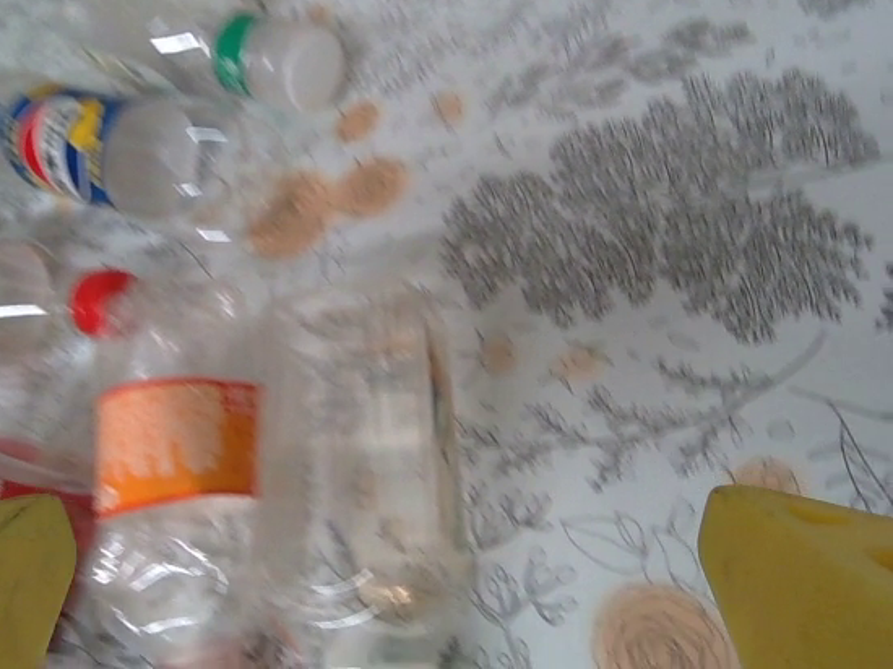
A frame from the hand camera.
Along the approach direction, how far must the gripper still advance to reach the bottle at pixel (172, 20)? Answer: 10 inches in the pointing direction.
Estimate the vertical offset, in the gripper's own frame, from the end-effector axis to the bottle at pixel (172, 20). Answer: Go 2 inches up.
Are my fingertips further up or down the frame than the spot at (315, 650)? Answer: In the frame, the fingertips appear further up.
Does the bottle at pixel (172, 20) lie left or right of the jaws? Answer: Confirmed: left.
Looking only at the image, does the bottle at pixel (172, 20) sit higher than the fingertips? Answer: Yes.
